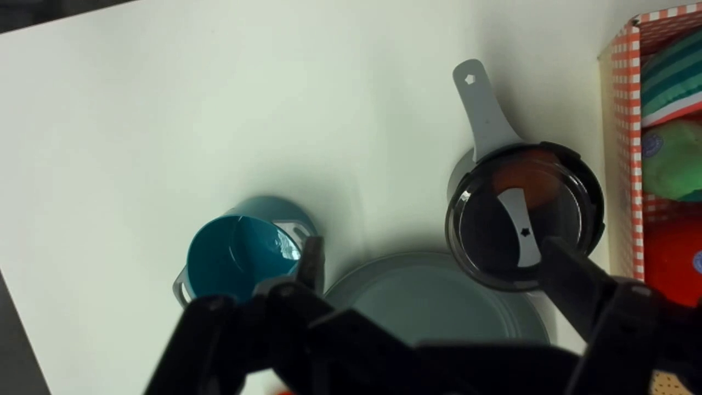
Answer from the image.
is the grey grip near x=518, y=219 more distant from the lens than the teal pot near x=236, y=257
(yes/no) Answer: no
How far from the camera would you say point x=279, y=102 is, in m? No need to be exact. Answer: About 0.40 meters.
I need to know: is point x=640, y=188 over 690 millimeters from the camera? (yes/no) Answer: no
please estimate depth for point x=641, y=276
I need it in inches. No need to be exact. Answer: That's 12 inches.
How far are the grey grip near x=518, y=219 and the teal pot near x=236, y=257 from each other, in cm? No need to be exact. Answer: About 30 centimeters.
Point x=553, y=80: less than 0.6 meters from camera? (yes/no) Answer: yes
